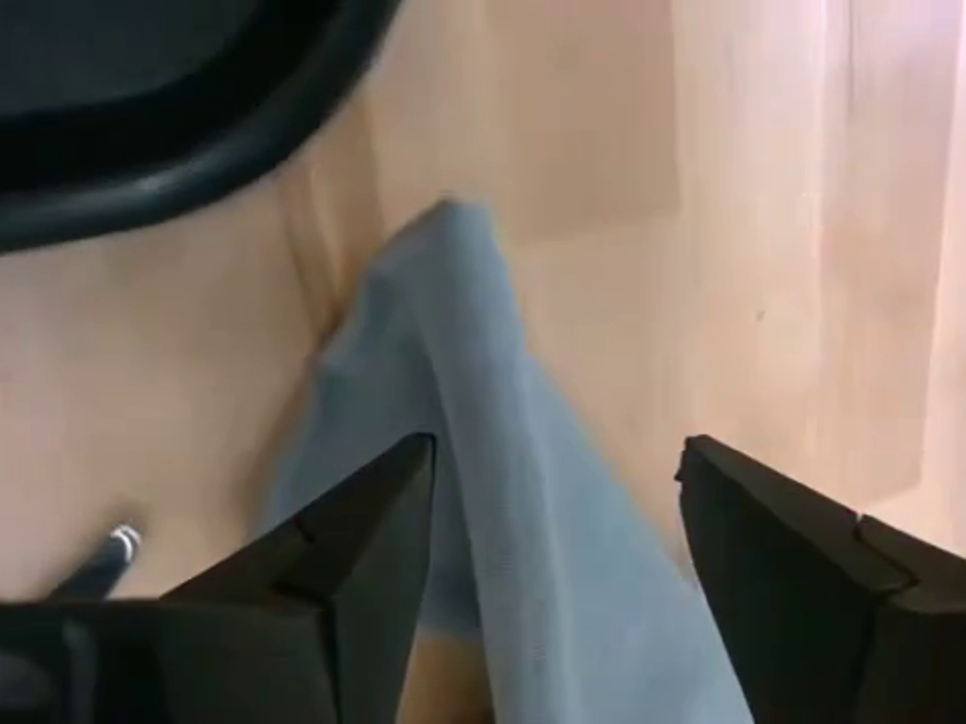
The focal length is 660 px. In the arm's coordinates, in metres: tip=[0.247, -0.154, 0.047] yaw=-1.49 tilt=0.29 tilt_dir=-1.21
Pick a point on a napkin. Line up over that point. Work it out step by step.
Napkin: pixel (475, 405)
Spot straight below the gripper: (484, 371)
Error right in the image ≈ -0.003 m
Error up in the image ≈ -0.009 m
Image right, in the arm's axes = (cos(yaw), sin(yaw)) = (cos(-1.49), sin(-1.49)) = (0.081, -0.997)
Image up, in the arm's axes = (-sin(yaw), cos(yaw)) = (0.997, 0.081)
Move = error right × image right + error up × image up = -0.003 × (0.081, -0.997) + (-0.009) × (0.997, 0.081) = (-0.009, 0.002) m
New position = tip + move = (0.247, -0.154) + (-0.009, 0.002) = (0.238, -0.152) m
Length of the move = √((-0.009)² + 0.002²) = 0.009 m
Already lined up (within 0.02 m)? 0.009 < 0.02, so yes
